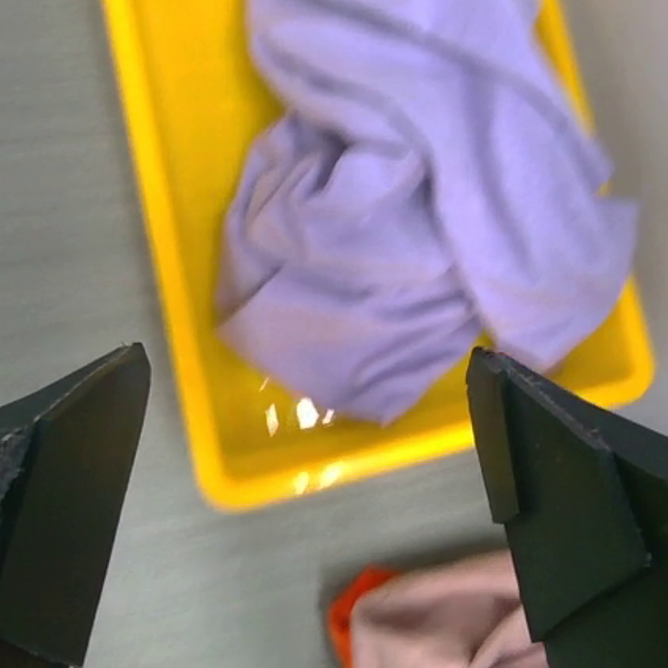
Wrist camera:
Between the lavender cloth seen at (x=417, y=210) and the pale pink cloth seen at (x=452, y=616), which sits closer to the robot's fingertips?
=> lavender cloth
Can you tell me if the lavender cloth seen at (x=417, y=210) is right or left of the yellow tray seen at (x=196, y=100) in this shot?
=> right
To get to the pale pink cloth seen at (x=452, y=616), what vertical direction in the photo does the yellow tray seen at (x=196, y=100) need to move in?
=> down
